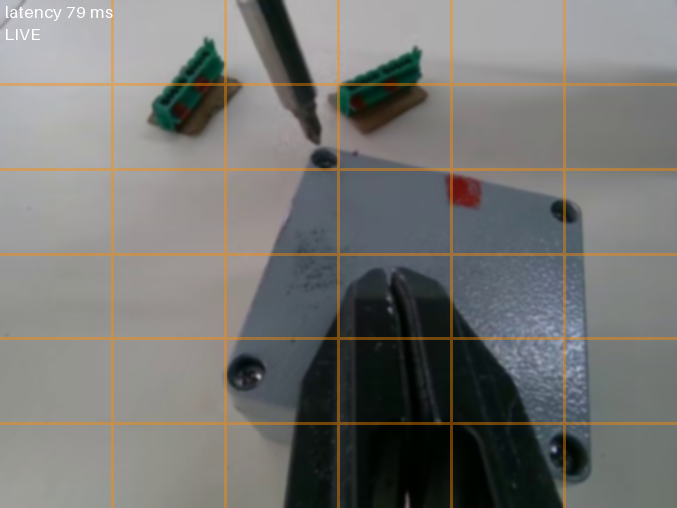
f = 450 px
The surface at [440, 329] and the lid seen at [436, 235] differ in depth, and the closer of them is the surface at [440, 329].
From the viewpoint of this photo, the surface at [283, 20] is 4.0 in away.
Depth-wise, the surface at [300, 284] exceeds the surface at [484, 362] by 1.1 in.
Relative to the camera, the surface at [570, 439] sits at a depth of 3.4 in.
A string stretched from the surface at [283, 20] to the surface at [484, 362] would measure 3.4 in.
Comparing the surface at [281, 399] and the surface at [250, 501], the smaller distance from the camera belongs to the surface at [281, 399].
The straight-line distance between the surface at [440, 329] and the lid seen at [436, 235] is 1.5 in.
